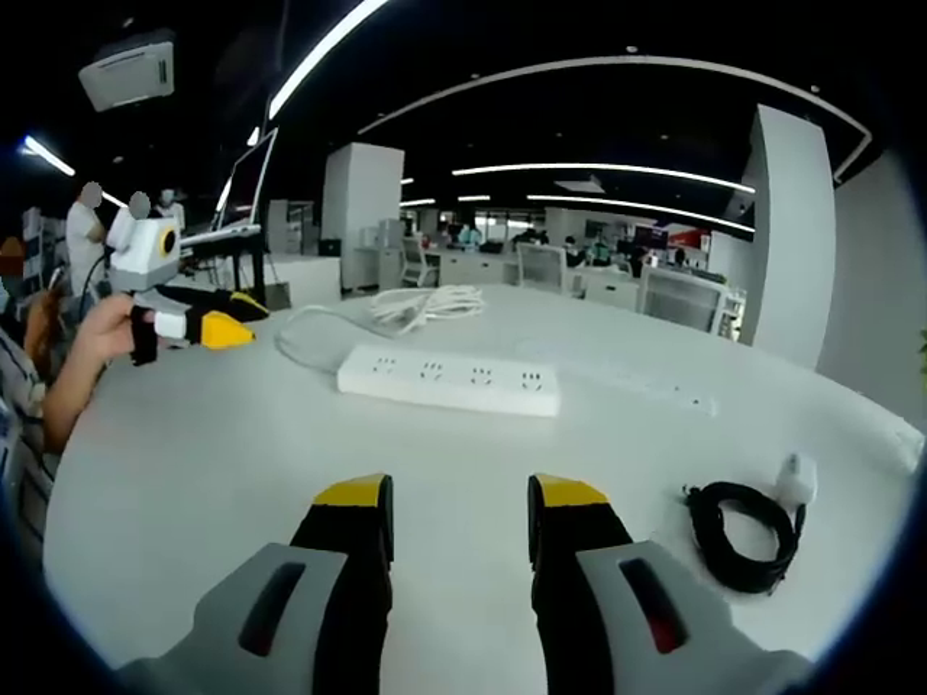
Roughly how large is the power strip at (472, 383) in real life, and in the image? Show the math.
Actual span ≈ 20.2 cm
Opposite edges: (339, 368), (560, 394)
Span in pixels = √((560 − 339)² + (394 − 368)²) = 223 px
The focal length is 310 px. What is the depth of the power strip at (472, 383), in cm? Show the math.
Distance = focal length × actual span ÷ span in pixels = 310 × 20.2 ÷ 223 = 28.1 cm
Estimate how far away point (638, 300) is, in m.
1.268
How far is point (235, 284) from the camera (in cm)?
122.8
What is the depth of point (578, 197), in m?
4.153
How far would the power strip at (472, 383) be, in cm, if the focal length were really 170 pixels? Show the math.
Distance = focal length × actual span ÷ span in pixels = 170 × 20.2 ÷ 223 = 15.4 cm
